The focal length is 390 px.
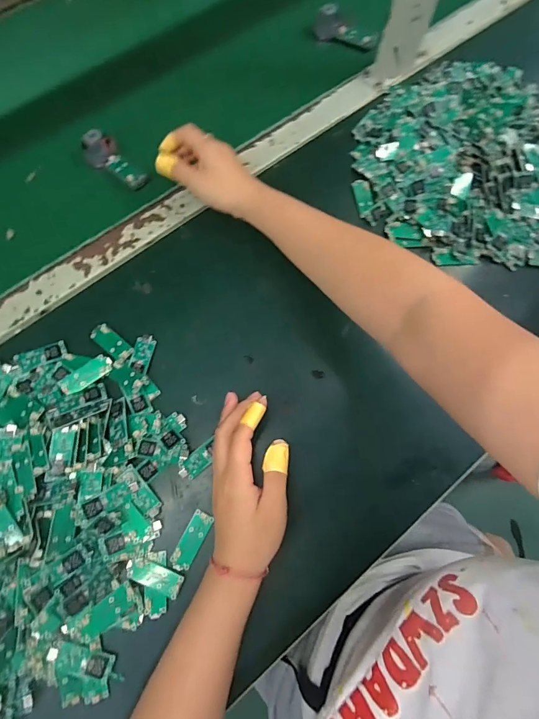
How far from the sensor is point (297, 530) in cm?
36.5

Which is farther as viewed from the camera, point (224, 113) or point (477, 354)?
point (224, 113)

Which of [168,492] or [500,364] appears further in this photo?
[168,492]

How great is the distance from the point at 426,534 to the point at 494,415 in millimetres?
309

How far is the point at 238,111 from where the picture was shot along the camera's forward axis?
2.271 ft

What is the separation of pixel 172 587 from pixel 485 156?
0.560 metres

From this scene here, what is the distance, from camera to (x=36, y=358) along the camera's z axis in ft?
1.284

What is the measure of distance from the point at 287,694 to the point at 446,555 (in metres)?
0.233

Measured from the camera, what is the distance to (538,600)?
0.197 m

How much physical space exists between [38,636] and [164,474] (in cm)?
15.1

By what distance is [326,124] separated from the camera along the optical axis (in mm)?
497

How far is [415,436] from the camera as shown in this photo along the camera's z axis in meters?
0.373

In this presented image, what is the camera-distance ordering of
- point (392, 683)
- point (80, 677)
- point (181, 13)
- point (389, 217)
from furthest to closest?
point (181, 13), point (389, 217), point (80, 677), point (392, 683)

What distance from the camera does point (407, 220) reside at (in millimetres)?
449

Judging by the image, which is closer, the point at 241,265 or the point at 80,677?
the point at 80,677

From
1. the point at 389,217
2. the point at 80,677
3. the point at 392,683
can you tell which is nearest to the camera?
the point at 392,683

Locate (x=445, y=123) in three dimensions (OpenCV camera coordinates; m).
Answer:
(0.210, -0.281, 0.463)

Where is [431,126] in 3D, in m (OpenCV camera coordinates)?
(0.193, -0.276, 0.461)

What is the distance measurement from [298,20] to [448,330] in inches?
24.51

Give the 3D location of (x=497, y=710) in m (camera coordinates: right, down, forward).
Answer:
(0.099, 0.152, 0.169)

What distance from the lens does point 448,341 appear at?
27.6 centimetres

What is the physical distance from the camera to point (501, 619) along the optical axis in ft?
0.653

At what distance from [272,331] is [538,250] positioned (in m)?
0.319
